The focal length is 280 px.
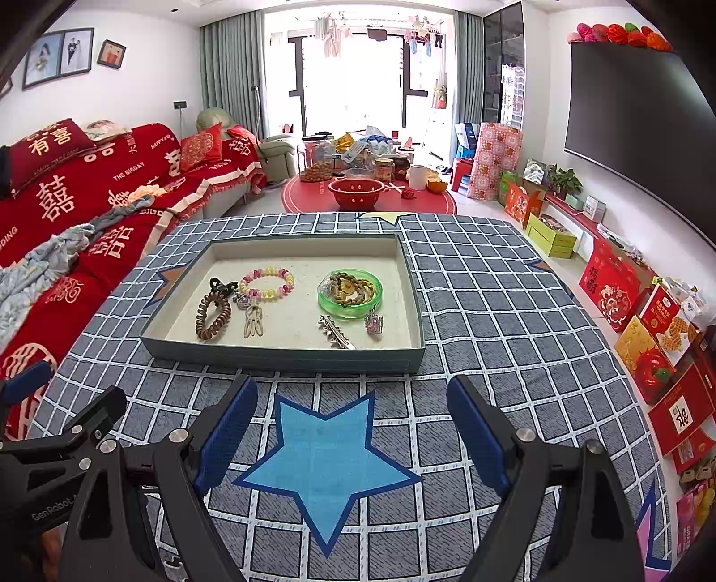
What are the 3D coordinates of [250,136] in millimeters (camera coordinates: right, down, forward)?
(-942, -1592, 2116)

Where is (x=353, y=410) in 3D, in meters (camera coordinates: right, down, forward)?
(0.002, 0.086, 0.216)

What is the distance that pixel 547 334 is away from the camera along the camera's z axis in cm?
27.0

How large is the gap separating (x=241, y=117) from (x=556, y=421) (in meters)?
3.658

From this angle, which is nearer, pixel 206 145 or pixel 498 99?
pixel 206 145

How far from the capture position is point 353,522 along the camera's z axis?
0.475 ft

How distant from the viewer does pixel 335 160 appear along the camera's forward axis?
48.26 inches

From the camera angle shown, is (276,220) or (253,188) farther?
(253,188)

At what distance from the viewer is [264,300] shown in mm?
318

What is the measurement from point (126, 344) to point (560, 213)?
236.9cm

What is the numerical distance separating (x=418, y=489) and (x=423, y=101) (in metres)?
5.117

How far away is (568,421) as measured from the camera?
0.182 m

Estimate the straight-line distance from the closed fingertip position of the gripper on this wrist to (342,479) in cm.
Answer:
9.8

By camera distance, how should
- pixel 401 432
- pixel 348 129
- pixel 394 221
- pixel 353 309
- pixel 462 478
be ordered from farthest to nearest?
pixel 348 129 > pixel 394 221 > pixel 353 309 > pixel 401 432 > pixel 462 478

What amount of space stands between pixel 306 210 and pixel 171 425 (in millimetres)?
795

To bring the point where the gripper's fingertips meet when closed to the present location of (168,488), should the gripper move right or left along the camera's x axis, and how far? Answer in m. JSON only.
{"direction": "left", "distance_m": 0.044}

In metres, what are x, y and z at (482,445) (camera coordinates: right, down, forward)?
(0.040, 0.042, 0.068)

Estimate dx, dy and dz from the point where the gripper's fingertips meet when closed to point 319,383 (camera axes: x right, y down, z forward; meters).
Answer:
(-0.028, 0.031, 0.106)

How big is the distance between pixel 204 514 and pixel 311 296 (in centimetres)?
29.0

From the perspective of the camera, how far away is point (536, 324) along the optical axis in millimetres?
284

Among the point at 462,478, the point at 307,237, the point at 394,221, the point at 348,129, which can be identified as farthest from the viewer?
the point at 348,129

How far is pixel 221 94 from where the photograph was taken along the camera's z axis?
91.66 inches

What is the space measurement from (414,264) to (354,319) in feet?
0.471

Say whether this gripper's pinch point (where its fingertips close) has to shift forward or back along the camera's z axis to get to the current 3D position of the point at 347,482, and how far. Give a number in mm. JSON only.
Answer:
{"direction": "forward", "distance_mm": 39}

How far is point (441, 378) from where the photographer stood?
236 millimetres

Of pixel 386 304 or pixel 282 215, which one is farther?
pixel 282 215

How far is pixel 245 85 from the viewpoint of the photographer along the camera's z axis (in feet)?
7.507
